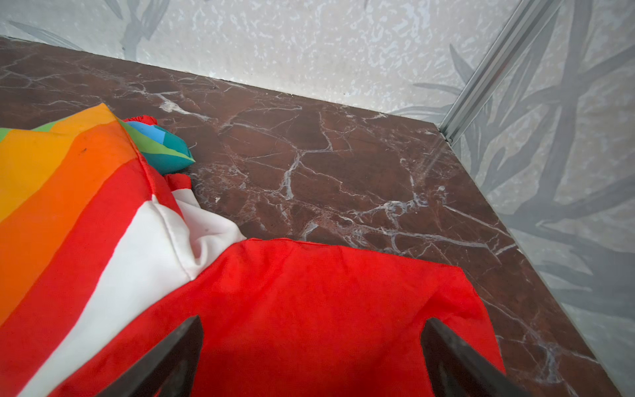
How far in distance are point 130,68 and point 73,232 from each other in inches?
12.97

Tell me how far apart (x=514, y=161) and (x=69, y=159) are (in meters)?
0.516

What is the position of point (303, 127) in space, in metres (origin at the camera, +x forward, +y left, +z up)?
(0.326, 0.008, 0.100)

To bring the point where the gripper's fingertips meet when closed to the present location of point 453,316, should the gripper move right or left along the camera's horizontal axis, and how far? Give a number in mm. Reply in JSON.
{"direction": "right", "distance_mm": 104}

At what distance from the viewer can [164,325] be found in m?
0.102

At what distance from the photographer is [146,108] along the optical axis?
0.282 meters

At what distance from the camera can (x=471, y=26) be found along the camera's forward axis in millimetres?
359

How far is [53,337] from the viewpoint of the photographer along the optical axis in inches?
3.75

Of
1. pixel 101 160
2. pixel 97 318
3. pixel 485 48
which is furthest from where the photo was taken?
pixel 485 48

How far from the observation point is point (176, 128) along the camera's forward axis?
0.880ft

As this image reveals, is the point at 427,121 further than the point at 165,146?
Yes

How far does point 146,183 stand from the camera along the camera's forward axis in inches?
5.09

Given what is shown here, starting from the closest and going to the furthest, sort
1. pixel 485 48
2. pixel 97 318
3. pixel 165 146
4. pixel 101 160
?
pixel 97 318 → pixel 101 160 → pixel 165 146 → pixel 485 48

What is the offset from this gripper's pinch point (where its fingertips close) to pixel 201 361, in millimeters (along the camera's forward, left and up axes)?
(10, 49, -20)

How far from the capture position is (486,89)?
394 millimetres

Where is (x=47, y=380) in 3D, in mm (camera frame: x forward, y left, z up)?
(91, 107, -69)

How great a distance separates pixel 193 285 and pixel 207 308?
13 mm

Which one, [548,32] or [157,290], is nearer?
[157,290]

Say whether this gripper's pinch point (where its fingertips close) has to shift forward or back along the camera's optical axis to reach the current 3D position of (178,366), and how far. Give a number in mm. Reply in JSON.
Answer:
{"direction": "back", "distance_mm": 17}

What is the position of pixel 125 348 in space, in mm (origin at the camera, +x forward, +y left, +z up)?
(96, 79, -60)

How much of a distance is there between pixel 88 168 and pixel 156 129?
103mm

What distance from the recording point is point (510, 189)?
35.1 centimetres

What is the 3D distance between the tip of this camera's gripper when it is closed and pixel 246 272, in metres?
0.047

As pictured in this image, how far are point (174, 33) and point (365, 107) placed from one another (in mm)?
348

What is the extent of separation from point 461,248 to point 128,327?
284 mm

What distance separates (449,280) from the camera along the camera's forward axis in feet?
0.549

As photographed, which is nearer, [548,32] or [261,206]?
[261,206]
